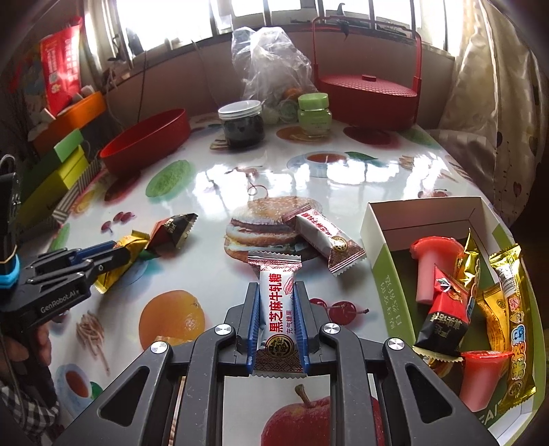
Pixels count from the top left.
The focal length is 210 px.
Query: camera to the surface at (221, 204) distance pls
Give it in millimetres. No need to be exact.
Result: roughly 225 millimetres
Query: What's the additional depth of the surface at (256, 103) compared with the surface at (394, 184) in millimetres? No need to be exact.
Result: roughly 72 millimetres
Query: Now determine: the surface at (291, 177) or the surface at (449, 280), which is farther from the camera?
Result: the surface at (291, 177)
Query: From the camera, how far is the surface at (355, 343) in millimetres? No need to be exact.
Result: roughly 67 millimetres
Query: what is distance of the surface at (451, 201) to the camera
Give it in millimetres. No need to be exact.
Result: roughly 145 millimetres
